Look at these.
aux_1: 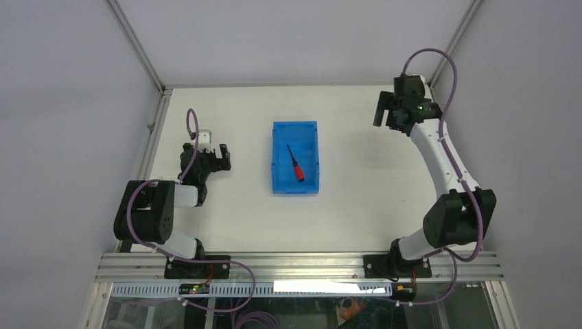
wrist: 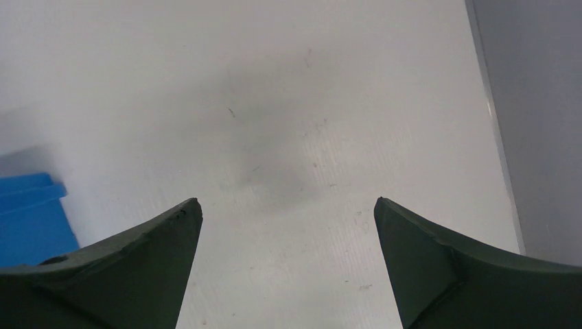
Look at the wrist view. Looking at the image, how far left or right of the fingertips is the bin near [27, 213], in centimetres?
Left: 24.3 centimeters.

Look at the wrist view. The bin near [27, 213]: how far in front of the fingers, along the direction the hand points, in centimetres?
6.0 centimeters.

